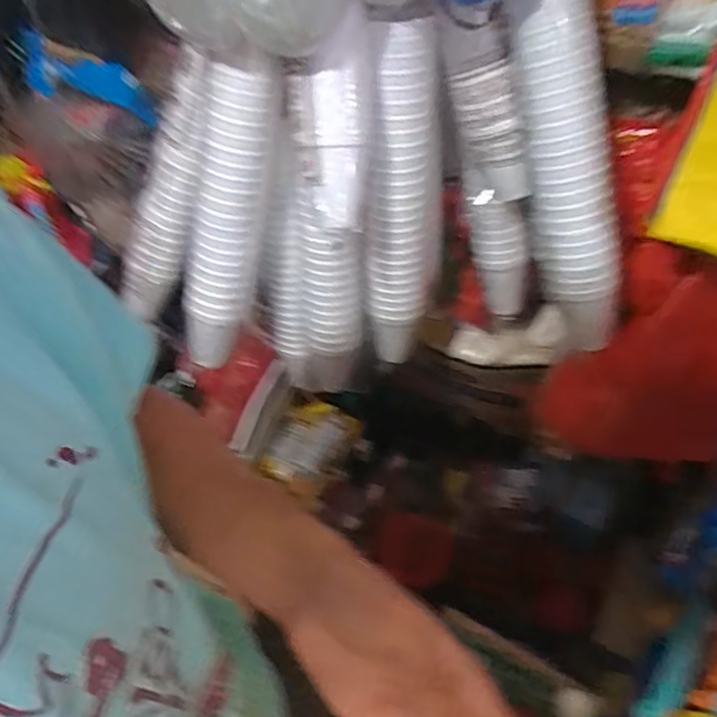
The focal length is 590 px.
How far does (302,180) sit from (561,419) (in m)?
0.491

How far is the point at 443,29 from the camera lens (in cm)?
62.1

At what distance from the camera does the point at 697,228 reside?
0.538 m

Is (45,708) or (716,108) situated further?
(716,108)

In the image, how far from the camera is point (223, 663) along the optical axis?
0.357 m

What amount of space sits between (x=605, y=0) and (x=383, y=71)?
277 mm

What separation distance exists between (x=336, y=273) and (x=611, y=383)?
38.0 cm

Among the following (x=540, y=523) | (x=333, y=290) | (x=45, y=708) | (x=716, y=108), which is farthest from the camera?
(x=540, y=523)

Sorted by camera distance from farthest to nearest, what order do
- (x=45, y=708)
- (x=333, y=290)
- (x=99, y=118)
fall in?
(x=99, y=118) > (x=333, y=290) > (x=45, y=708)

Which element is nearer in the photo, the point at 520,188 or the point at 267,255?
the point at 520,188

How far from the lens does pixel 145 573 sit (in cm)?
27.8

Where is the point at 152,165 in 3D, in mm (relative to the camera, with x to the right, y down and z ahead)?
(-266, -250, 756)

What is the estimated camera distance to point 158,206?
76.9cm

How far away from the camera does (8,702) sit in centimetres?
19.6

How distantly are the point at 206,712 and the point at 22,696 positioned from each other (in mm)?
155

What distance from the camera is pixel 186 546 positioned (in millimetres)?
346

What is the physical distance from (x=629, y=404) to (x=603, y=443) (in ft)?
0.316

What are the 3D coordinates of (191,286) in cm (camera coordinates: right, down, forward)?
(-21.2, -9.1, 74.3)

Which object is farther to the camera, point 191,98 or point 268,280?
point 268,280

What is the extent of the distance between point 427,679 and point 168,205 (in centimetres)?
67.6

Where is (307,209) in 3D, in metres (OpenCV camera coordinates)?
(-0.063, -0.185, 0.723)

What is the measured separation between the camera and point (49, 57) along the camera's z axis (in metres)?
0.842

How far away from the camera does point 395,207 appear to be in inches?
27.54
